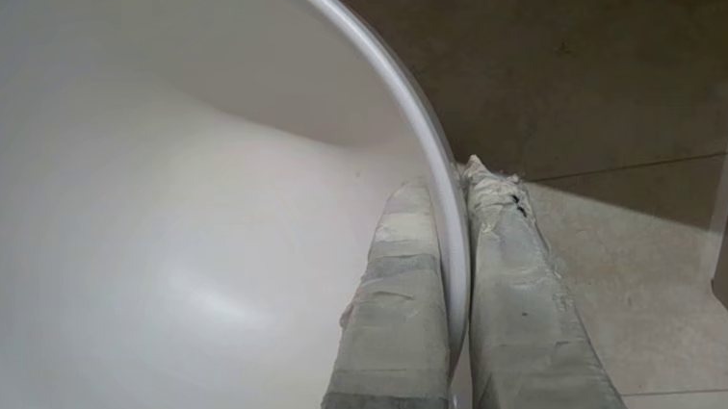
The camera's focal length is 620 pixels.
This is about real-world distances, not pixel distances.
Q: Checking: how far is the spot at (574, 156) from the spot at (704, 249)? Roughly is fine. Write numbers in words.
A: Twenty-two centimetres
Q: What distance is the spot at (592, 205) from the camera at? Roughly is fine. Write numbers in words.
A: Eighty-nine centimetres
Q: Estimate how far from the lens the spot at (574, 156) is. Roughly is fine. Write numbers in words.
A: Eighty-nine centimetres
